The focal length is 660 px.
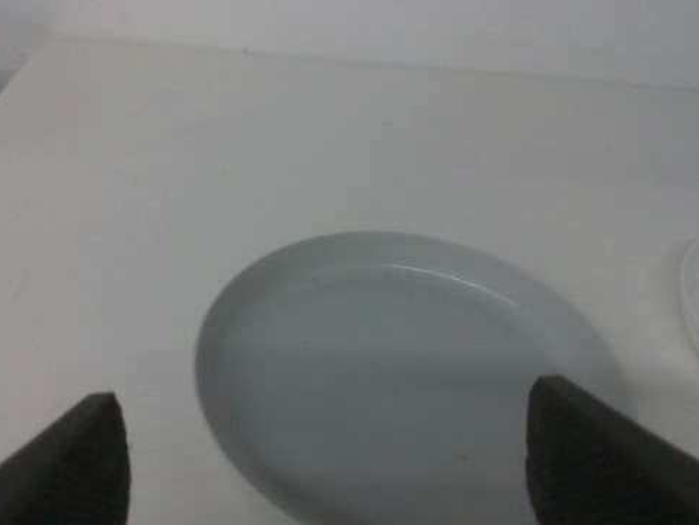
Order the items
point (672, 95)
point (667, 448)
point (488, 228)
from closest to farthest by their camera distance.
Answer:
point (667, 448)
point (488, 228)
point (672, 95)

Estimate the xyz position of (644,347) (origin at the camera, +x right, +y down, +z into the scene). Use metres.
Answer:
(0.144, 0.042, 0.330)

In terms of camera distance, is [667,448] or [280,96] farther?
[280,96]

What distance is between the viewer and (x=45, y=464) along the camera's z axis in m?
0.086

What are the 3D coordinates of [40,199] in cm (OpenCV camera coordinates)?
(-18.1, -3.7, 38.0)

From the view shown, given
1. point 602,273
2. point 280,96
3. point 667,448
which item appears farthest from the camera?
point 280,96

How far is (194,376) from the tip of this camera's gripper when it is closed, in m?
0.162

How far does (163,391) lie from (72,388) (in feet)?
0.124

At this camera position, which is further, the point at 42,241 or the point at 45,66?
the point at 45,66

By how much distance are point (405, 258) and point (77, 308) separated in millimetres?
169

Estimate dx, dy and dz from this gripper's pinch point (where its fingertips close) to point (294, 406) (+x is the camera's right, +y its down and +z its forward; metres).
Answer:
(-0.021, 0.031, 0.157)

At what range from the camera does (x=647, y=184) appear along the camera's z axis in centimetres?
47.0

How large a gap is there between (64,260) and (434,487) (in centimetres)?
21.8

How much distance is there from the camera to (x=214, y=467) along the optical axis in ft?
0.812

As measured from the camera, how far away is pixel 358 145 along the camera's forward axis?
1.558ft

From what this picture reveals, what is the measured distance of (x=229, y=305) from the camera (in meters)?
0.311

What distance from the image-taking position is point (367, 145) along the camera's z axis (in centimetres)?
47.6

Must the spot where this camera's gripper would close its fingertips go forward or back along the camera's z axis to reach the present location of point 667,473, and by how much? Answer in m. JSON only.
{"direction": "back", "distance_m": 0.034}

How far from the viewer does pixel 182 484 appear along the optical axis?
9.46 inches

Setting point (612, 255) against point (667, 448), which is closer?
point (667, 448)

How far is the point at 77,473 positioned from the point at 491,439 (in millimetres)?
210

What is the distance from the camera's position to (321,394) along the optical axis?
283 millimetres

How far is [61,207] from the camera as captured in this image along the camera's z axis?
14.78 inches

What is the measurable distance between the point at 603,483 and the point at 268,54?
56.0cm

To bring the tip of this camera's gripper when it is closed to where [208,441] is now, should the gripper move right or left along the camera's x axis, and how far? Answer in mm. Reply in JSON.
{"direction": "left", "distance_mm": 54}

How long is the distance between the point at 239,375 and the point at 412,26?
406 millimetres

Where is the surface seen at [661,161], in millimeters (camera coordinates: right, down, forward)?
(230, -75, 500)
